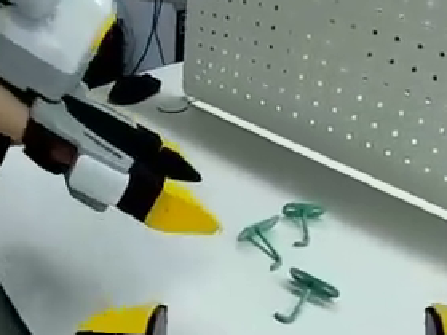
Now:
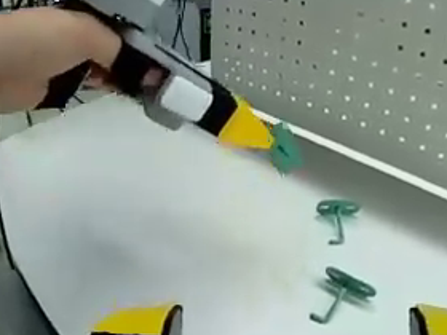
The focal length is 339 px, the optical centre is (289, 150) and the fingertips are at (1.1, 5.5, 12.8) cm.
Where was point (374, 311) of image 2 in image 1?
[338, 312]
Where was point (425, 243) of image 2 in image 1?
[386, 245]
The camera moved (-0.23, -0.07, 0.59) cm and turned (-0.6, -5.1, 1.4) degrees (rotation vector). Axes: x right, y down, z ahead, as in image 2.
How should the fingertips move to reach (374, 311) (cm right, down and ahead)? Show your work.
Match in image 1: (338, 312)
Lens distortion: too large to triangulate
Depth by eye ≈ 23.7 cm
Right of the camera ≈ 6.7 cm
Down from the camera ≈ 12.6 cm
From the fingertips = (right, down, depth) − fingertips = (6.7, 12.6, 23.7) − (1.1, 5.5, 12.8) = (5.6, 7.1, 10.9) cm
Between the fingers? no
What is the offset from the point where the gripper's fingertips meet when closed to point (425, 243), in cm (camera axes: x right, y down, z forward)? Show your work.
Match in image 1: (386, 245)
Lens distortion: too large to triangulate
Depth by eye ≈ 30.5 cm
Right of the camera ≈ 13.4 cm
Down from the camera ≈ 9.1 cm
From the fingertips = (right, down, depth) − fingertips = (13.4, 9.1, 30.5) − (1.1, 5.5, 12.8) = (12.3, 3.6, 17.7) cm
Between the fingers? no
